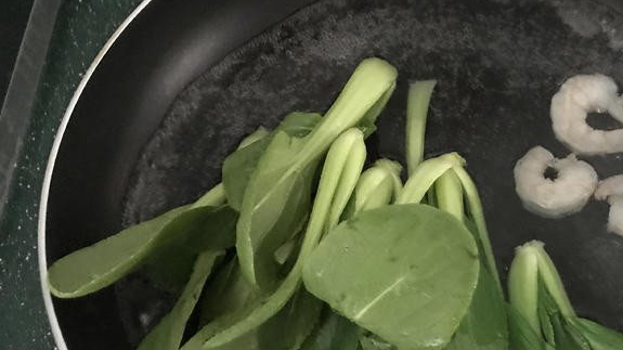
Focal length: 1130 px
[request] What's the depth of point (73, 55) in this frame, in centimetres? No need to be exact. Leave out the unit.
[reply] 49
[request] How far is the shrimp near (588, 102) from where the picture was taken, in centimetres? No need to be exact. Leave out the unit.
[reply] 44
[request] Which one's nearer, point (468, 262) or point (325, 151)?
[reply] point (468, 262)
[request] Report the depth value at the green leafy vegetable near (308, 244). Measure in centimetres. No need to be exact. Leave out the unit.
[reply] 39
[request] Give me the range from the camera to point (354, 344). Measure in centimetres. No need to be exact. Leave out the unit.
[reply] 38
[request] Please estimate how far the green leafy vegetable near (308, 244) lies from the shrimp near (588, 102). Measure in centimetres. No need to be exact. Leave out the unit.
[reply] 13
